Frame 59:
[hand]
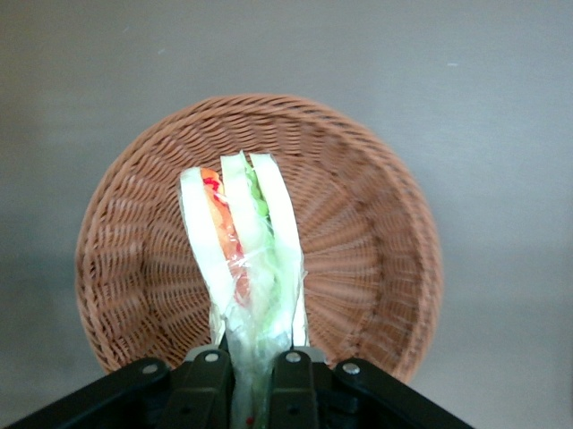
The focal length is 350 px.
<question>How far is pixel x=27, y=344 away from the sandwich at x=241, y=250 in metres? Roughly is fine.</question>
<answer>Best guess: 0.33 metres.</answer>
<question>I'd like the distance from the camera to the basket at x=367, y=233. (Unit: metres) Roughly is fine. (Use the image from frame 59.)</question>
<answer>0.31 metres.</answer>
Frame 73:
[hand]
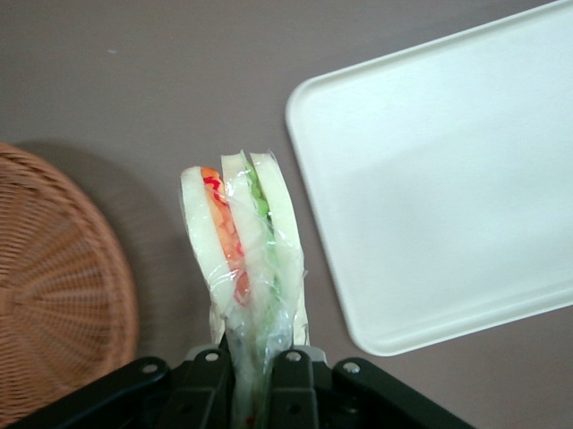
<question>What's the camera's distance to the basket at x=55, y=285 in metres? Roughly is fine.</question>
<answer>The camera is 0.32 metres from the basket at x=55, y=285.</answer>
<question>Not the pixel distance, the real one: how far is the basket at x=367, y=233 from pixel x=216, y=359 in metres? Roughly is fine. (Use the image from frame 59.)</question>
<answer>They're about 0.22 metres apart.</answer>
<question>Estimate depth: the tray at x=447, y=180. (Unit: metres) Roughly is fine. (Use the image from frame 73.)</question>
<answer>Close to 0.32 metres.</answer>
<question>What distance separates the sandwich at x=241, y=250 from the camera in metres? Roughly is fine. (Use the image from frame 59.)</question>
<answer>It's roughly 0.14 metres from the lens.</answer>
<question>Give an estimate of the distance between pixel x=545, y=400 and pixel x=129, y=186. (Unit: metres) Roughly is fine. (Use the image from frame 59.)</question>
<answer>roughly 0.43 metres</answer>
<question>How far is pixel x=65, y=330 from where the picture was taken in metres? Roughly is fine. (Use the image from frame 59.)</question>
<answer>Its depth is about 0.34 metres.</answer>
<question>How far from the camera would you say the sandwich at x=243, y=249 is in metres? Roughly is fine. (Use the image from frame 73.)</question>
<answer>0.15 metres, roughly.</answer>
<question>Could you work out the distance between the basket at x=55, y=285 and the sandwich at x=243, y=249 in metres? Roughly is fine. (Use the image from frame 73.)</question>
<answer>0.27 metres</answer>
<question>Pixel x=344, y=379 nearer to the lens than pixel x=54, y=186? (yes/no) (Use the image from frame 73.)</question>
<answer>Yes</answer>
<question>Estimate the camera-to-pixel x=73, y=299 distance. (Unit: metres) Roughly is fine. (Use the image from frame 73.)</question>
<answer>Its depth is about 0.32 metres.</answer>
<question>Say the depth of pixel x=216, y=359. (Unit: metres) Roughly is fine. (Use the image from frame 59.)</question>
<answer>Pixel x=216, y=359 sits about 0.12 metres away.</answer>
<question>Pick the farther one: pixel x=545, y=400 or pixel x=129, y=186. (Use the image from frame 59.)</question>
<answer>Pixel x=545, y=400 is the farther one.</answer>
